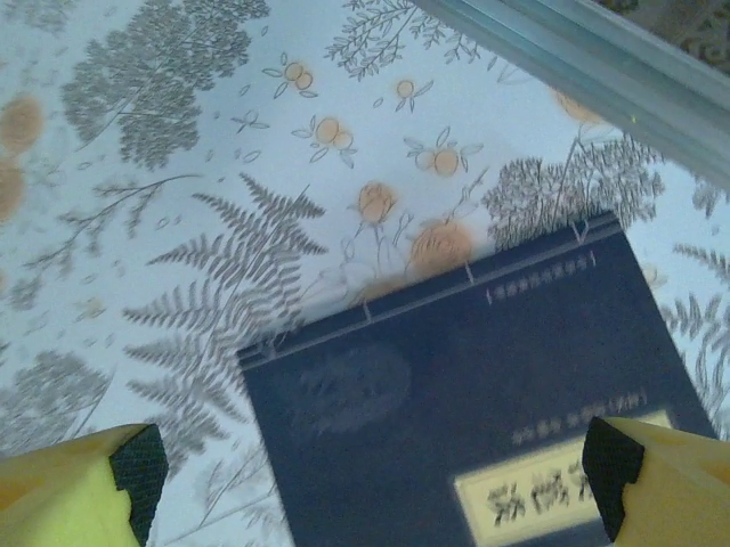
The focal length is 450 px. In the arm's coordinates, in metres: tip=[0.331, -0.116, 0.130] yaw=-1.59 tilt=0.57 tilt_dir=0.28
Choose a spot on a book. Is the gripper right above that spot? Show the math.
Book: pixel (455, 388)
Where the gripper would land: (415, 376)
Offset right in the picture ≈ 0.018 m
Offset up in the picture ≈ -0.006 m
Picture right, in the arm's axes = (cos(yaw), sin(yaw)) = (cos(-1.59), sin(-1.59)) = (-0.019, -1.000)
Picture up, in the arm's axes = (-sin(yaw), cos(yaw)) = (1.000, -0.019)
Move = offset right · picture right + offset up · picture up = 0.018 · (-0.019, -1.000) + (-0.006) · (1.000, -0.019) = (-0.006, -0.018) m
Target = tip + move = (0.331, -0.116) + (-0.006, -0.018) = (0.325, -0.134) m
Length of the move = √((-0.006)² + (-0.018)²) = 0.019 m
Lined up (within 0.02 m)? 0.019 < 0.02, so yes
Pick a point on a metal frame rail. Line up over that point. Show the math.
Metal frame rail: pixel (594, 58)
Where the gripper would land: (415, 376)
Offset right in the picture ≈ 0.088 m
Offset up in the picture ≈ 0.147 m
Picture right, in the arm's axes = (cos(yaw), sin(yaw)) = (cos(-1.59), sin(-1.59)) = (-0.019, -1.000)
Picture up, in the arm's axes = (-sin(yaw), cos(yaw)) = (1.000, -0.019)
Move = offset right · picture right + offset up · picture up = 0.088 · (-0.019, -1.000) + 0.147 · (1.000, -0.019) = (0.145, -0.091) m
Target = tip + move = (0.331, -0.116) + (0.145, -0.091) = (0.476, -0.207) m
Length of the move = √(0.145² + (-0.091)²) = 0.171 m
Already lined up (within 0.02 m)? 0.171 ≥ 0.02, so no
